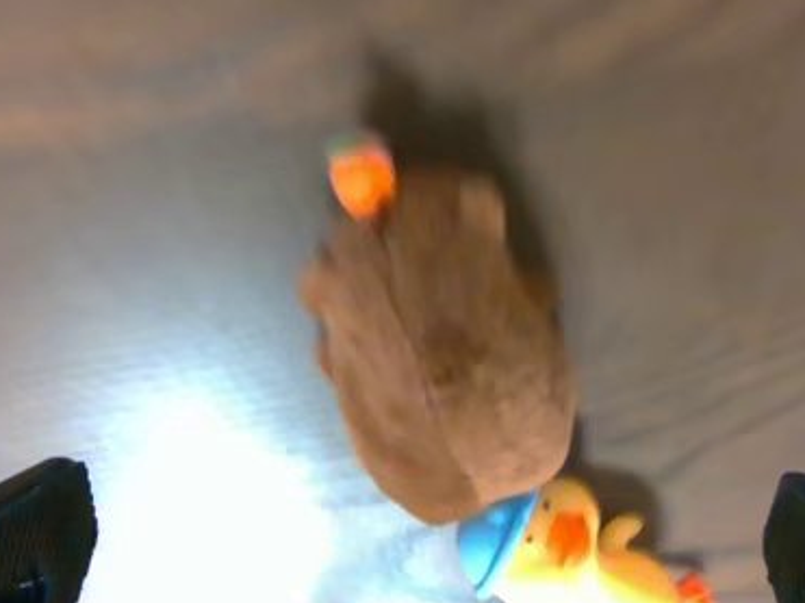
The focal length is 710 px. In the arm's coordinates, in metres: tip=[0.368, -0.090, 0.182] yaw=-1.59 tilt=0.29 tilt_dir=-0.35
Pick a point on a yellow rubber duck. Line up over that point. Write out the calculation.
Yellow rubber duck: at (563, 569)
Spot straight below the gripper: (381, 317)
Gap right in the image: about 0.069 m
Gap up in the image: about -0.104 m
Image right, in the arm's axes = (cos(yaw), sin(yaw)) = (cos(-1.59), sin(-1.59)) = (-0.019, -1.000)
Image up, in the arm's axes = (-sin(yaw), cos(yaw)) = (1.000, -0.019)
Move = gap right * image right + gap up * image up = 0.069 * (-0.019, -1.000) + (-0.104) * (1.000, -0.019) = (-0.105, -0.067) m
New position = tip + move = (0.368, -0.090) + (-0.105, -0.067) = (0.263, -0.157) m
Length of the move = sqrt((-0.105)^2 + (-0.067)^2) = 0.125 m
Lined up already (within 0.02 m)? 0.125 >= 0.02, so no
